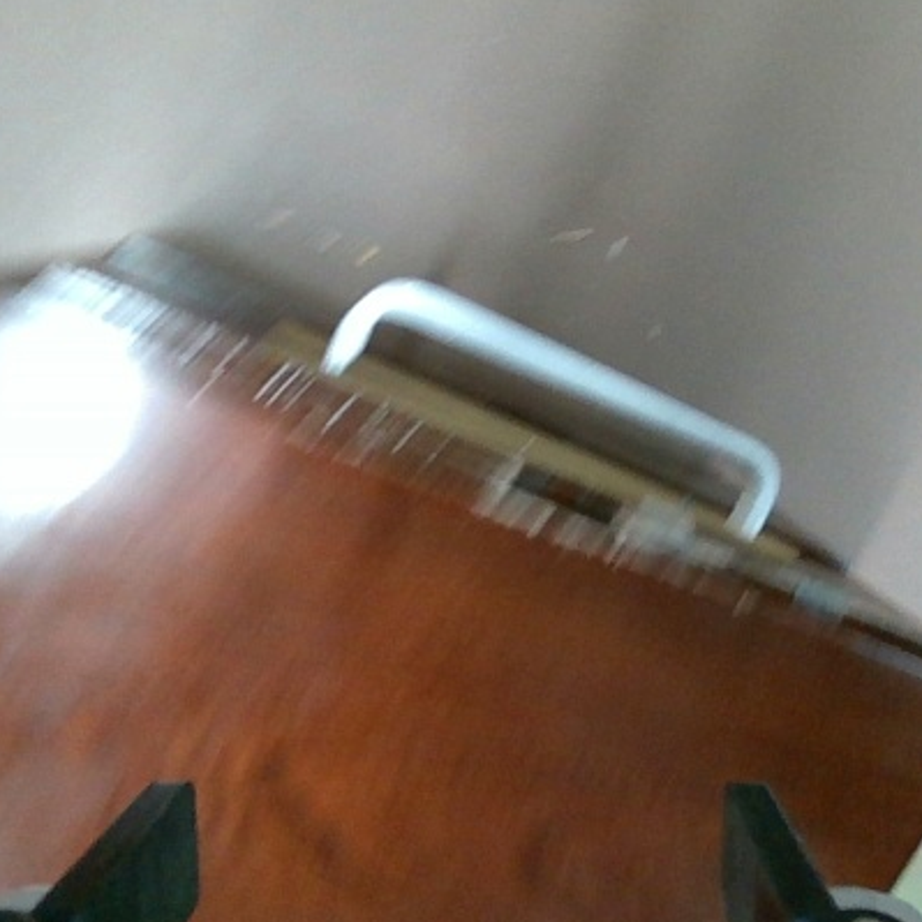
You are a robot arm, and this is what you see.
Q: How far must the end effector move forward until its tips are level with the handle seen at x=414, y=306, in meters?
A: 0.134 m.
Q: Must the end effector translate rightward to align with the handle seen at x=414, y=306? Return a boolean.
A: False
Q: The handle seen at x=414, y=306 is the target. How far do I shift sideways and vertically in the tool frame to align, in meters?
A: Left by 0.023 m and up by 0.103 m.
